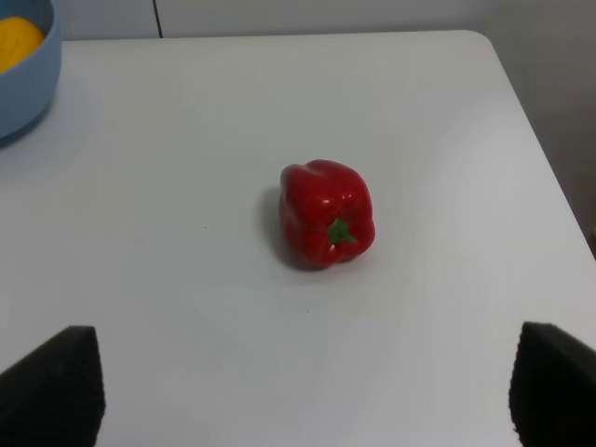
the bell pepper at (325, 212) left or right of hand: Right.
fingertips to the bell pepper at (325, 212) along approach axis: 0.292 m.
